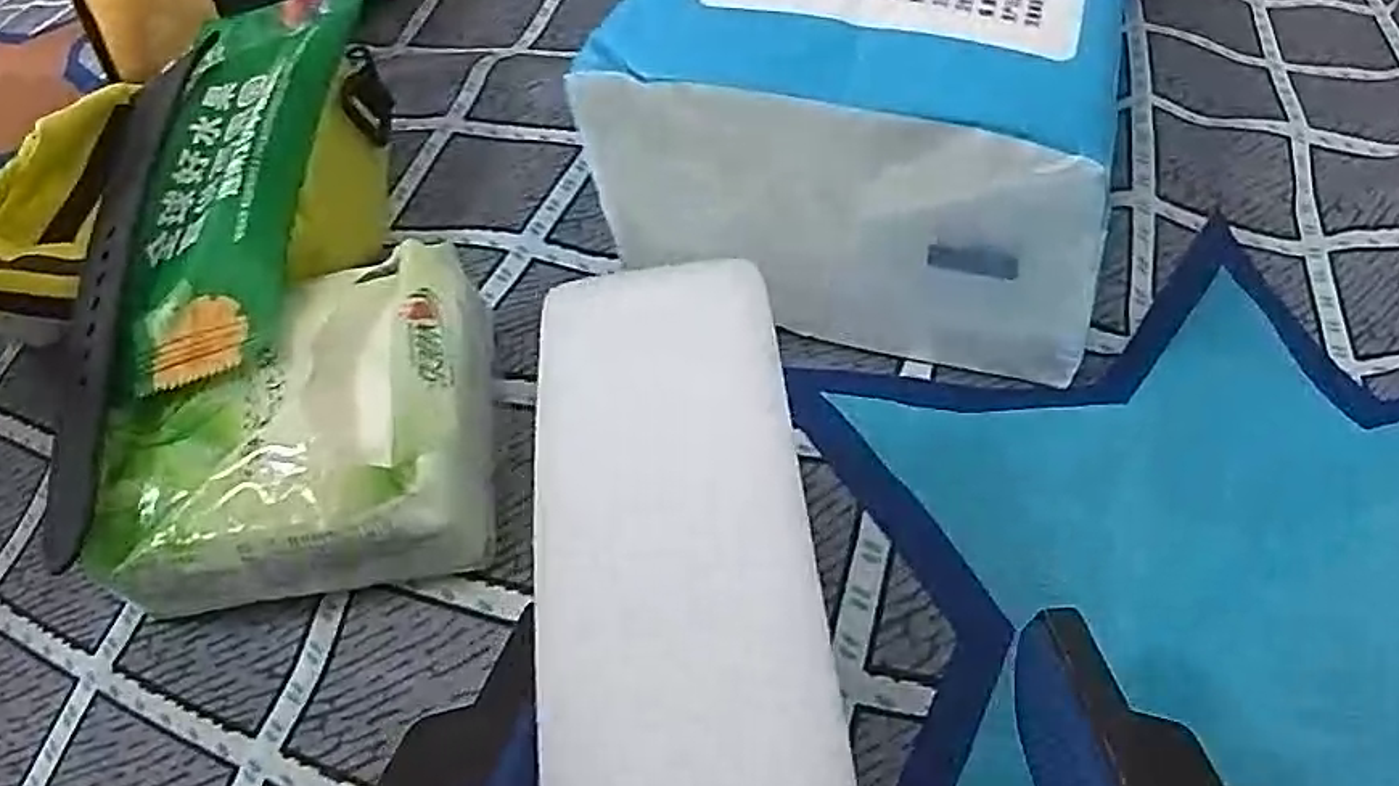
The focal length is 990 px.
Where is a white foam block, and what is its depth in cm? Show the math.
Pixel: (676, 582)
Edges: (531, 642), (825, 606)
Apparent size = √((825 - 531)² + (642 - 606)²) = 296 px
True size ≈ 3.1 cm
Depth = focal length · true size / apparent size = 990 · 3.1 / 296 = 10.4 cm
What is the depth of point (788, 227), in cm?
16.6
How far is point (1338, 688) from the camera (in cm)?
13.0
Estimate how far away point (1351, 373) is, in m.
0.172
